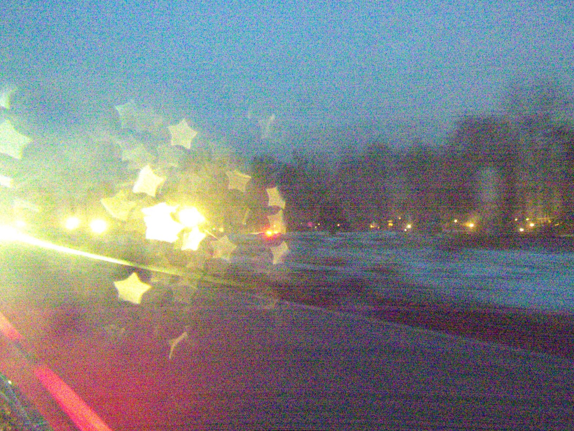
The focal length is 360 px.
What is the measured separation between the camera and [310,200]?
77.5 metres

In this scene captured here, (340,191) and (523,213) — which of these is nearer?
(523,213)

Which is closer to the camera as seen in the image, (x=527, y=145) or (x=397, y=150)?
(x=527, y=145)

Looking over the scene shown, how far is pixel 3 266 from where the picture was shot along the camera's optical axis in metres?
12.4

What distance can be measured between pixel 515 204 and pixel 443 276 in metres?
24.9

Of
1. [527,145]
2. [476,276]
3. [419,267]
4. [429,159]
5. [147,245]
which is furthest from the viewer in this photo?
[429,159]

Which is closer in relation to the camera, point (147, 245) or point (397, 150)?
point (147, 245)

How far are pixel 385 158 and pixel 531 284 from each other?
61941 mm

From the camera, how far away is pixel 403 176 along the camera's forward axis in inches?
2475

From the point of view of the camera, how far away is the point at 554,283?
252 inches

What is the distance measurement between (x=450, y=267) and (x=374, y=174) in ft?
213

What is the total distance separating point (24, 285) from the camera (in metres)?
8.68

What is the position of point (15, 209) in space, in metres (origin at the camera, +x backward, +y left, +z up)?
(-45.74, 33.93, 0.68)

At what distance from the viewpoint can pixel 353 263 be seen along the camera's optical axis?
9443 mm

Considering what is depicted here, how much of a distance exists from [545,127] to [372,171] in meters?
45.5

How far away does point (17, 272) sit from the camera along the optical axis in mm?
10806

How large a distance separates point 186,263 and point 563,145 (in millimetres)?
23676

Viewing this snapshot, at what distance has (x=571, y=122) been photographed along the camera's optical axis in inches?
938

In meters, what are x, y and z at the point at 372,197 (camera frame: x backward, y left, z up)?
(-69.70, -16.82, 3.46)

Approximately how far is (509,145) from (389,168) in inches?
1496

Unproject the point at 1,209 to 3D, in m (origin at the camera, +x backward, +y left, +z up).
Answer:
(-44.96, 35.03, 0.68)

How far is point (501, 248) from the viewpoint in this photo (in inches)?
569

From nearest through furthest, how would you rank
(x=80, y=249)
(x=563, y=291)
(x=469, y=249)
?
(x=563, y=291) < (x=469, y=249) < (x=80, y=249)
